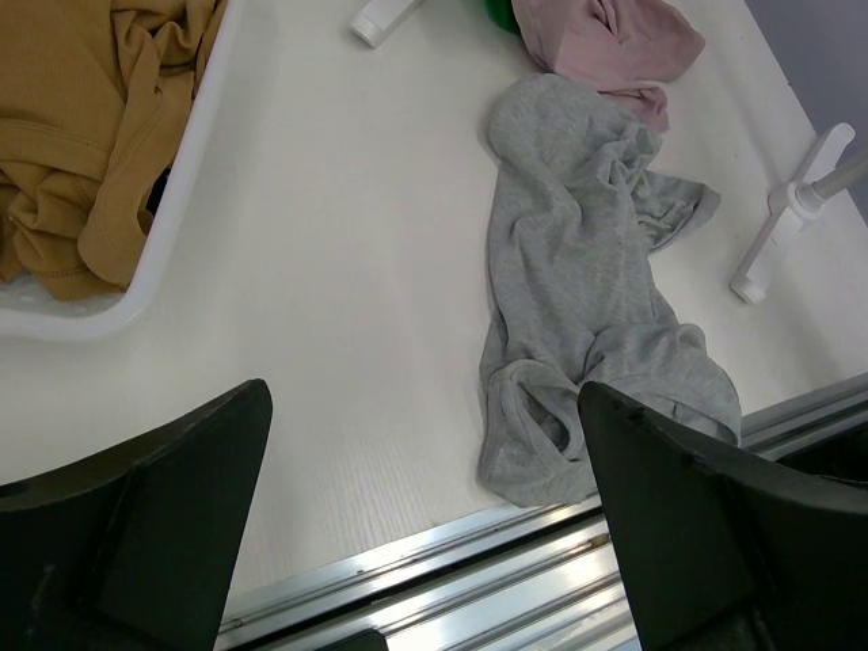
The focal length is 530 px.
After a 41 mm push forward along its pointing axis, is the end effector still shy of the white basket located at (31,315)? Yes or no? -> Yes
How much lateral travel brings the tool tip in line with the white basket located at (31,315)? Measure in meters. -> 0.20 m to the left, more or less.
